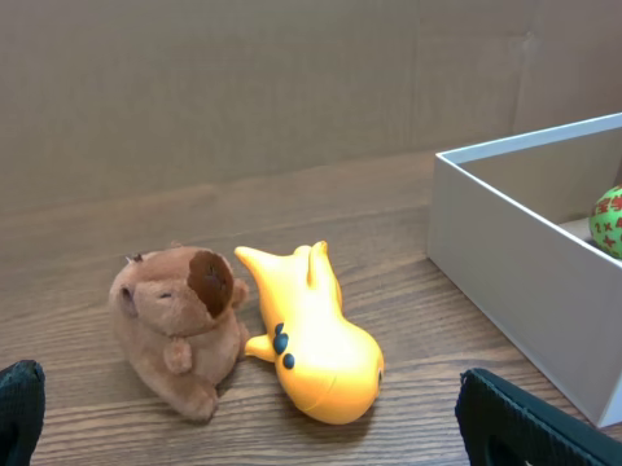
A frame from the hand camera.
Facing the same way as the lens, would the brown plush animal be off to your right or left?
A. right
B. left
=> B
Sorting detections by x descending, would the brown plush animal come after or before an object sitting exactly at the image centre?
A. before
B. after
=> B
